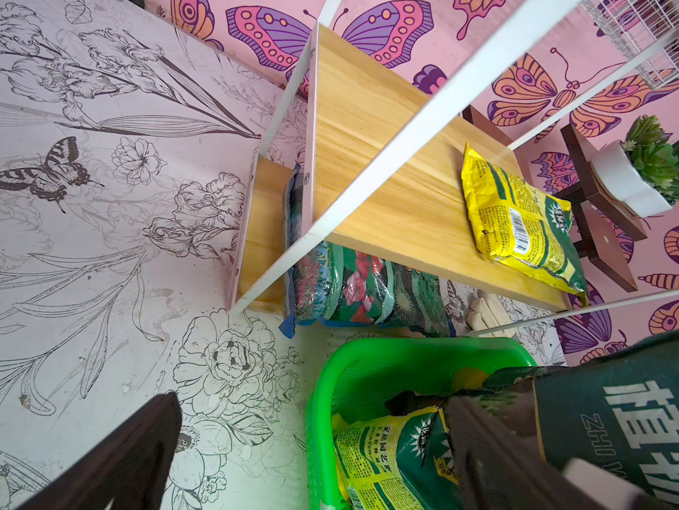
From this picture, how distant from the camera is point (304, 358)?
0.350 m

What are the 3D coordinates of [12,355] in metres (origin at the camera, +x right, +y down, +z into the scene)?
(-0.266, 0.077, 0.209)

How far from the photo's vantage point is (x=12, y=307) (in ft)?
0.717

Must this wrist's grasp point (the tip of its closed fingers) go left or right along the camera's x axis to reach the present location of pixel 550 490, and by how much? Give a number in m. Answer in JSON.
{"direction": "right", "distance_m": 0.054}

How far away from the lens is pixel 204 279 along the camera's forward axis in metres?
0.318

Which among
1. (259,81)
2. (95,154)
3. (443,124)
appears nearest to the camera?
(443,124)

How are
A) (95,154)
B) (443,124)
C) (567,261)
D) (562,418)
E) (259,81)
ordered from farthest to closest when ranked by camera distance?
(259,81)
(95,154)
(567,261)
(562,418)
(443,124)

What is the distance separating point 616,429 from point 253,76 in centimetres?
58.9

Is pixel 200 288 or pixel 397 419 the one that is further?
pixel 200 288

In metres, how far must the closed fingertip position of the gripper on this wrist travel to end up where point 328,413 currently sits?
0.165

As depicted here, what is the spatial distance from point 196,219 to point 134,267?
0.283 ft

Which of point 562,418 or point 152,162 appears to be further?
point 152,162

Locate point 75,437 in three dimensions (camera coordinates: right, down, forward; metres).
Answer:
(-0.215, 0.139, 0.215)

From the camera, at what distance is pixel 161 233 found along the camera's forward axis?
30.9cm

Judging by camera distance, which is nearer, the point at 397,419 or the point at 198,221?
the point at 397,419

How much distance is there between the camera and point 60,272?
246mm

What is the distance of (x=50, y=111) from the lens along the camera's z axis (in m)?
0.286

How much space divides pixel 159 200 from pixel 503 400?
1.317 feet

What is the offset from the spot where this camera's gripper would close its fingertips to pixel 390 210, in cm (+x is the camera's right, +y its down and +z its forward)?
(4.3, -7.8, 10.7)

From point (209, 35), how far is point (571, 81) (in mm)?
629

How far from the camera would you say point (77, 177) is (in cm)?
28.0

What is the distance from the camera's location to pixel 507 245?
9.40 inches

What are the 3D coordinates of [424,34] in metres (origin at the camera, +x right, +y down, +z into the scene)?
(0.132, -0.326, 0.460)

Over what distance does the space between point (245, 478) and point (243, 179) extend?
0.330 meters

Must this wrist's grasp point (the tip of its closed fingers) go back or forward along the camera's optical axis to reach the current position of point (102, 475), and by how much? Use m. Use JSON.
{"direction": "back", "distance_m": 0.040}

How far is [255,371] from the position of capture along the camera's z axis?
1.026ft

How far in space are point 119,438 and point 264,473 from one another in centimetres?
27.5
